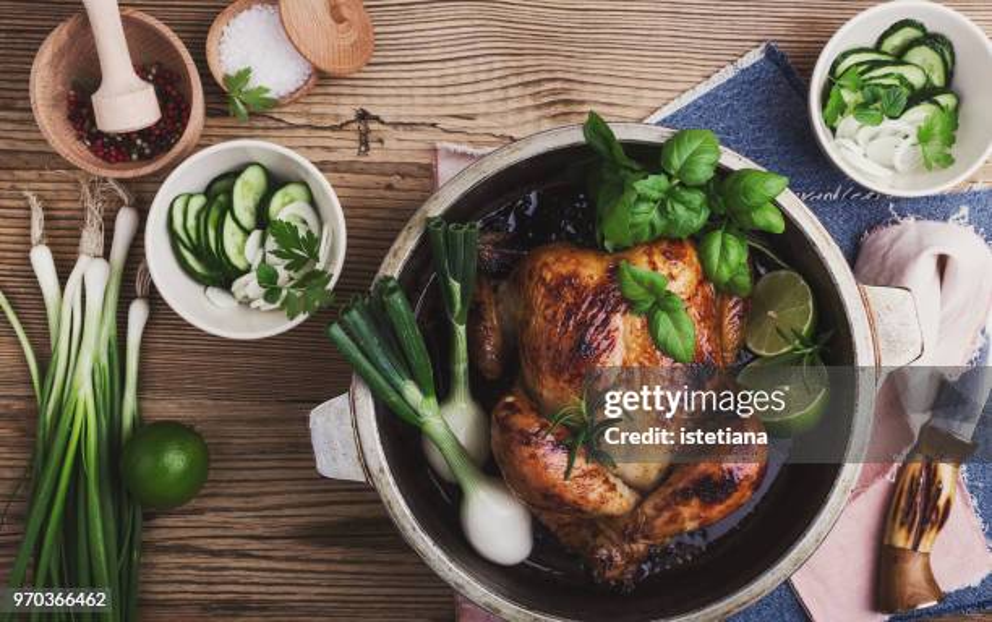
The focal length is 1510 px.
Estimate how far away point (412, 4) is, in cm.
99.4
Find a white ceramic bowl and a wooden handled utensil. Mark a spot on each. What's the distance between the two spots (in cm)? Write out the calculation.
White ceramic bowl: pixel (196, 183), depth ~ 94.6 cm
Wooden handled utensil: pixel (929, 493), depth ~ 97.1 cm
Difference in the image plane ~ 50.8 cm
Depth difference = 97.1 - 94.6 = 2.5 cm
Straight-line distance = sqrt(difference in the image plane**2 + depth difference**2) = sqrt(50.8**2 + 2.5**2) = 50.9 cm
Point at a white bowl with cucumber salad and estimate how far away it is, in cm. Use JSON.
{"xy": [245, 238], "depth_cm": 94.3}
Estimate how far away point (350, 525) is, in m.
0.997
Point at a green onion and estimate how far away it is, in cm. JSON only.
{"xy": [415, 404], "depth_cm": 88.0}
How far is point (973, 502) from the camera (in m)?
0.983
